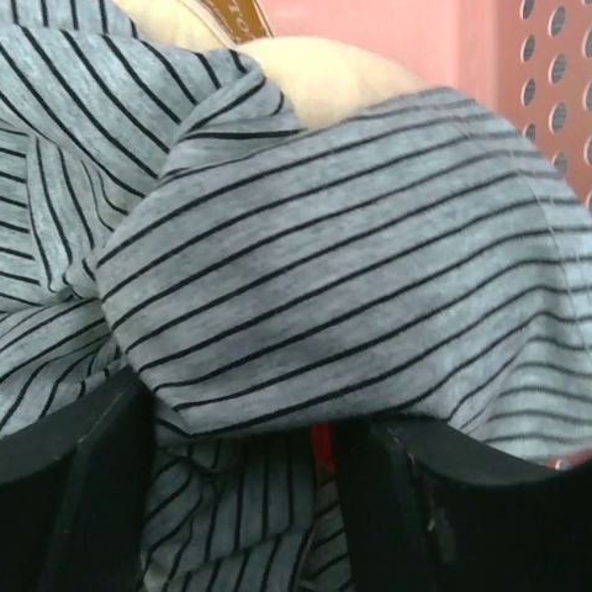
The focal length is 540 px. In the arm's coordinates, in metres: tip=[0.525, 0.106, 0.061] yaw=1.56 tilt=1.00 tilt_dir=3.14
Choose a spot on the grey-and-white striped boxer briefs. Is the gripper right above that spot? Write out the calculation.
Grey-and-white striped boxer briefs: at (329, 247)
Where the gripper would land: (241, 367)
Error right in the picture ≈ 0.017 m
Error up in the picture ≈ 0.021 m
Picture right, in the arm's axes = (cos(yaw), sin(yaw)) = (cos(1.56), sin(1.56)) = (0.011, 1.000)
Picture up, in the arm's axes = (-sin(yaw), cos(yaw)) = (-1.000, 0.011)
Move = error right × picture right + error up × picture up = 0.017 × (0.011, 1.000) + 0.021 × (-1.000, 0.011) = (-0.021, 0.017) m
New position = tip + move = (0.525, 0.106) + (-0.021, 0.017) = (0.504, 0.123) m
Distance to move = √((-0.021)² + 0.017²) = 0.027 m
Lined up (within 0.02 m)? 0.027 ≥ 0.02, so no
